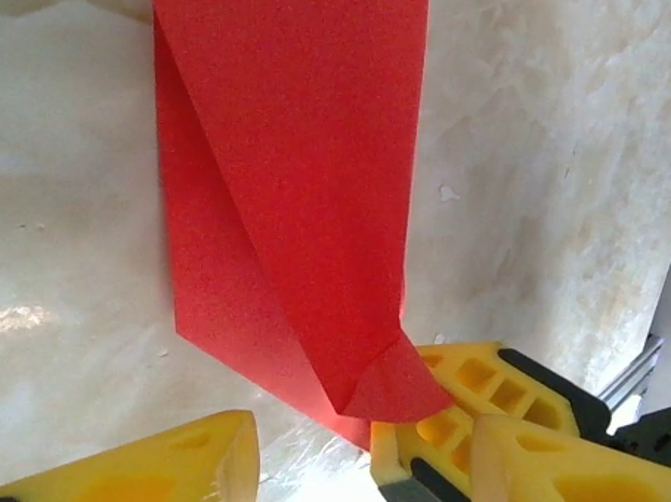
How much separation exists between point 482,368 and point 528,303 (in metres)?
0.153

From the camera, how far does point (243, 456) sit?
0.278ft

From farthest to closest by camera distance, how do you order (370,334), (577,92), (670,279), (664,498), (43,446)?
1. (670,279)
2. (577,92)
3. (370,334)
4. (43,446)
5. (664,498)

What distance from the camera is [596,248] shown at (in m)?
0.385

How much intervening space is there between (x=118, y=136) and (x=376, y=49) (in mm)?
78

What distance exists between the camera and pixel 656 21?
0.334 meters

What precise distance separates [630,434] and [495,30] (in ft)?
0.494

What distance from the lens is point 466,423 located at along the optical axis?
172mm

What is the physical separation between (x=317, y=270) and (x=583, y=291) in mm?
295

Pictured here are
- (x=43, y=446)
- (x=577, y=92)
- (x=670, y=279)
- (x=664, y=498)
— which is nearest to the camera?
(x=664, y=498)

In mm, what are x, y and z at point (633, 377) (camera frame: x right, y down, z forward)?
(322, 137, 617)

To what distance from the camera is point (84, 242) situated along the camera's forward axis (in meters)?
0.129

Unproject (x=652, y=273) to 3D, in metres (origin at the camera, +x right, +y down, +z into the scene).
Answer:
(0.292, 0.021, 0.523)

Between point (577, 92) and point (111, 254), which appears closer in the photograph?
point (111, 254)

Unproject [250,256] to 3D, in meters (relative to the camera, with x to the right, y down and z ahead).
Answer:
(-0.022, 0.001, 0.155)

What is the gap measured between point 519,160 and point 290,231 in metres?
0.153

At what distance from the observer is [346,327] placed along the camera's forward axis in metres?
0.164

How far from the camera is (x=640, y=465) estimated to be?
7.1cm

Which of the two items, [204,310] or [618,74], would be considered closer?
[204,310]

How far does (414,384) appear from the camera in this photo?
17.2 centimetres

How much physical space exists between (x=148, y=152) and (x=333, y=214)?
0.168 feet

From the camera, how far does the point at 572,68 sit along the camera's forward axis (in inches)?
10.71

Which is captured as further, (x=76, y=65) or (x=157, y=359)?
(x=157, y=359)
